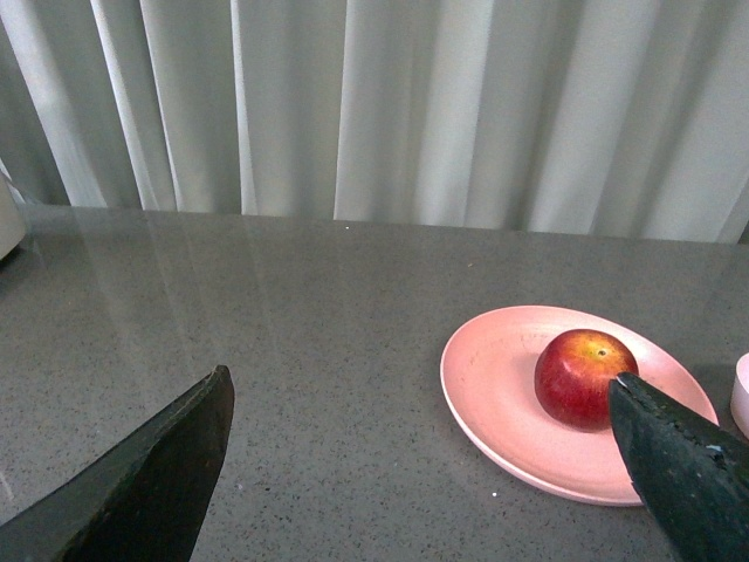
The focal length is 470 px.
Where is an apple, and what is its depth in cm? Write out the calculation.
Pixel: (576, 368)
Endpoints: (558, 419), (607, 334)
Size in pixels = √((607 − 558)² + (419 − 334)²) = 98 px
Real size ≈ 8.0 cm
Depth = focal length × real size / size in pixels = 470 × 8.0 / 98 = 38.4 cm
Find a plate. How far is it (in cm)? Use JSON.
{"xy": [493, 351], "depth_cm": 46.6}
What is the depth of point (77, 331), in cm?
50.3
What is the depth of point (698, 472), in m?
0.075
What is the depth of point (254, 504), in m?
0.331
